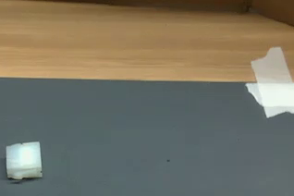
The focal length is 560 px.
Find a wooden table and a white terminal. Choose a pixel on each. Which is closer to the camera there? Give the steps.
Wooden table: pixel (92, 37), depth ≈ 53.1 cm
White terminal: pixel (24, 161), depth ≈ 39.1 cm
Depths: 39.1 < 53.1
Closer: white terminal
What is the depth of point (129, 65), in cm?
49.6
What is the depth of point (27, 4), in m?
0.580
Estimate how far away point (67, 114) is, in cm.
44.6
